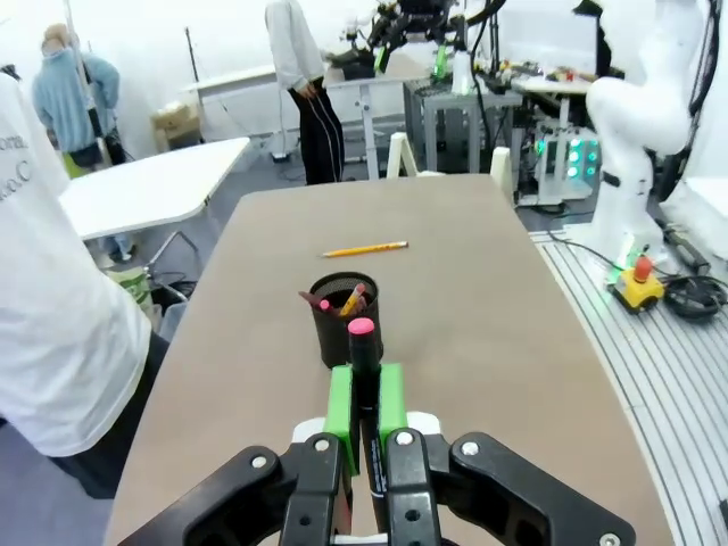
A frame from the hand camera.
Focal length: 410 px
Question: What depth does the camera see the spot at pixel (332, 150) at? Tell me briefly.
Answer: About 2.74 metres.

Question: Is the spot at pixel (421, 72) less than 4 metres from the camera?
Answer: yes

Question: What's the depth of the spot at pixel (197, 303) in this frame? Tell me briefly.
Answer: Close to 0.65 metres.

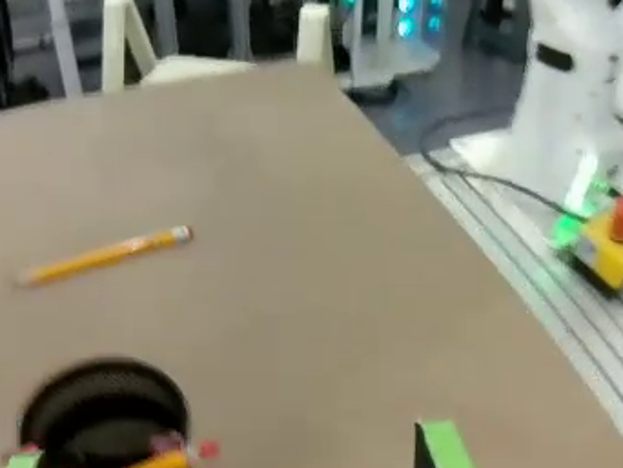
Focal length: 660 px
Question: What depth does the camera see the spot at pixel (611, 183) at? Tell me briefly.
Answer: About 0.80 metres.

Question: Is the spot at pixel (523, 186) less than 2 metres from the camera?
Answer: yes

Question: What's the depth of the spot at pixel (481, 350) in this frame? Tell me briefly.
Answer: Close to 0.47 metres.

